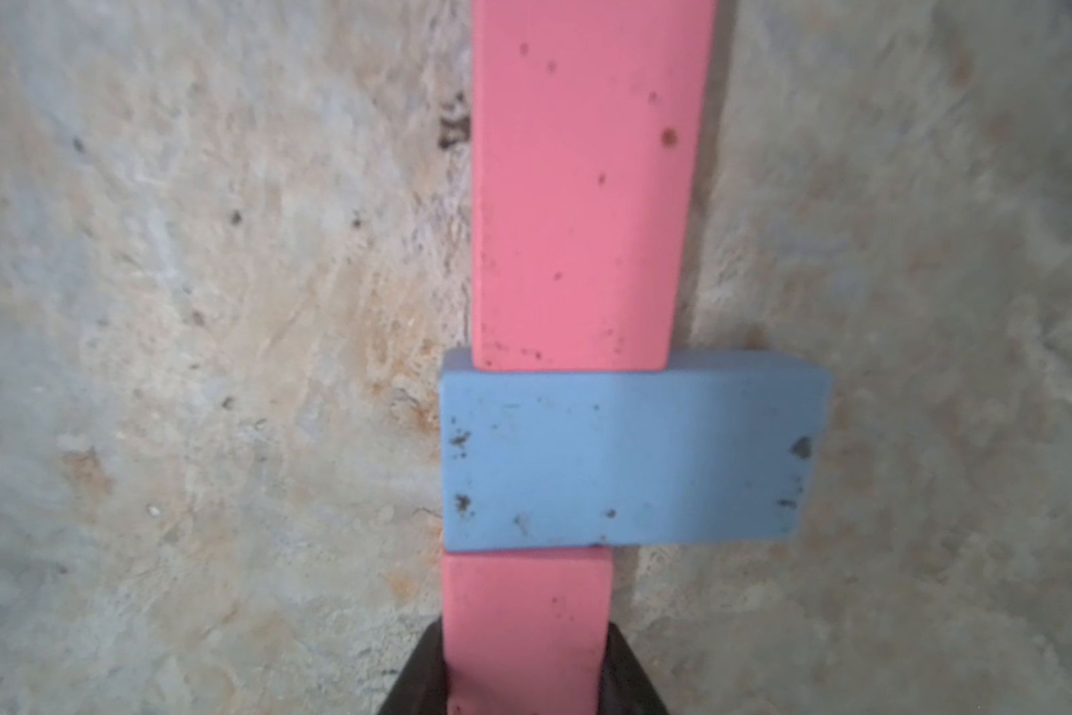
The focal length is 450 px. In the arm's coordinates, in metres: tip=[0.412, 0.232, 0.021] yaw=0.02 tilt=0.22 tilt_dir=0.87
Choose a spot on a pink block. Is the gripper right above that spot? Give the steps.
Pink block: pixel (524, 621)
Going straight down, the gripper lands at: (518, 641)
Error right in the image: about -0.002 m
Error up in the image: about 0.017 m
Image right, in the arm's axes = (cos(yaw), sin(yaw)) = (cos(0.02), sin(0.02)) = (1.000, 0.020)
Image up, in the arm's axes = (-sin(yaw), cos(yaw)) = (-0.020, 1.000)
Move = error right * image right + error up * image up = -0.002 * (1.000, 0.020) + 0.017 * (-0.020, 1.000) = (-0.002, 0.017) m
New position = tip + move = (0.412, 0.232) + (-0.002, 0.017) = (0.410, 0.249) m
Distance to move = sqrt((-0.002)^2 + 0.017^2) = 0.017 m
Lined up (within 0.02 m)? 0.017 < 0.02, so yes
